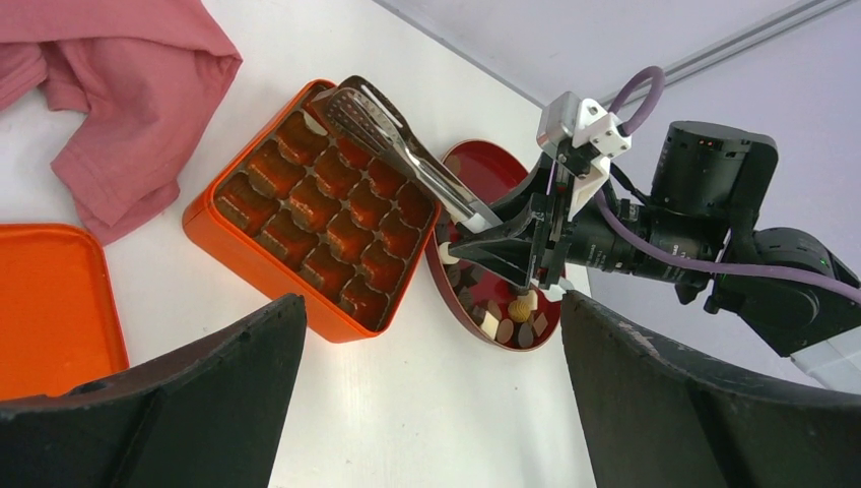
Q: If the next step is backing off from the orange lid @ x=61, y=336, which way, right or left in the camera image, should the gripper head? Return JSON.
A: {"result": "right"}
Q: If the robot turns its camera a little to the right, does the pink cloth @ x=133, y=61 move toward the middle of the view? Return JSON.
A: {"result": "no"}
